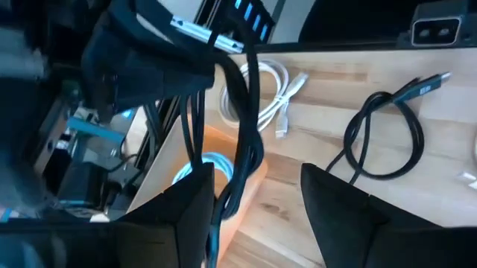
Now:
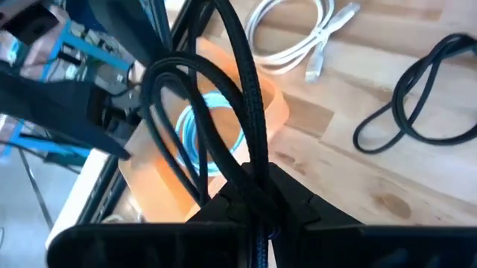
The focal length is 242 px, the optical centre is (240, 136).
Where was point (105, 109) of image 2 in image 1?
[103, 184]
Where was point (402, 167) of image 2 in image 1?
hidden
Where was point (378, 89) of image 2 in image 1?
[336, 138]
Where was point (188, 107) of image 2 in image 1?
[180, 173]
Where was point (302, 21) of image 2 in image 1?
[267, 89]
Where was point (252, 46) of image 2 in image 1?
[228, 114]
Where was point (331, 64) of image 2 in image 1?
[294, 122]
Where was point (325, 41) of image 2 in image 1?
[286, 103]
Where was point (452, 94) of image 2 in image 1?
[389, 136]
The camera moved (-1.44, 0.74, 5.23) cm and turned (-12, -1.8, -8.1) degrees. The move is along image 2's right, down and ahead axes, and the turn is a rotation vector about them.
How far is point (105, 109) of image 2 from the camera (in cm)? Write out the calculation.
In image 1: (103, 184)
Lens distortion: small
With the camera's turn undone = (103, 184) rotated by (12, 1.8, 8.1) degrees = (113, 114)
Disparity in x = 113 - 105 = 8 px, too small to triangulate
Depth ≈ 41.8 cm
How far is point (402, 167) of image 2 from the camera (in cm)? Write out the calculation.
In image 1: hidden, so can't triangulate
Depth ≈ 25.1 cm
